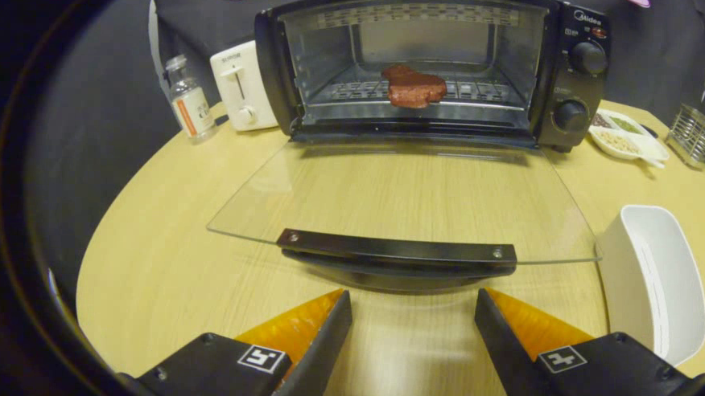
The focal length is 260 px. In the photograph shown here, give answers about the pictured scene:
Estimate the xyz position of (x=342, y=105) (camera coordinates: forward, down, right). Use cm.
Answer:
(27.7, -11.9, -1.6)

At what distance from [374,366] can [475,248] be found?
3.86 inches

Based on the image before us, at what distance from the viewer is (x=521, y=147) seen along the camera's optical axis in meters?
0.211

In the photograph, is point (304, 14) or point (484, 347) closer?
point (484, 347)

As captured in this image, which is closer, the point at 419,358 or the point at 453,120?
the point at 419,358

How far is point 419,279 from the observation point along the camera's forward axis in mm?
131

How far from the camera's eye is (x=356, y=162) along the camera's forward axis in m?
0.272

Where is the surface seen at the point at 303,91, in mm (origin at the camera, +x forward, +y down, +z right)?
(271, -136, -62)

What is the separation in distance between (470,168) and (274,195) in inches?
7.81

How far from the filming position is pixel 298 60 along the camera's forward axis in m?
0.243

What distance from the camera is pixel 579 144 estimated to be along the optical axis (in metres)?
0.189

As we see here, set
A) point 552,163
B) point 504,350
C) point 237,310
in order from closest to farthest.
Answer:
1. point 504,350
2. point 237,310
3. point 552,163

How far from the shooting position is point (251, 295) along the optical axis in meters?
0.168

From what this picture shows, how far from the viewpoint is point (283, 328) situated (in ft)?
0.348

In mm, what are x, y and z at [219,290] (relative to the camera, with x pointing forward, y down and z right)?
(175, 83, -113)

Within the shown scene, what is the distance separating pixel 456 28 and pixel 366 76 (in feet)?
0.584

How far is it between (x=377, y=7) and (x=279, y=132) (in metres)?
0.239

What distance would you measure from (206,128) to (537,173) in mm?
518

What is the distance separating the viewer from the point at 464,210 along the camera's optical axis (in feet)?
0.628

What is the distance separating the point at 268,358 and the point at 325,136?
24.5 cm

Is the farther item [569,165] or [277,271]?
[569,165]

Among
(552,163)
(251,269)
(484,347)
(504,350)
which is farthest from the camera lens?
(552,163)

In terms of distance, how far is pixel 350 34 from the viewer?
0.355m
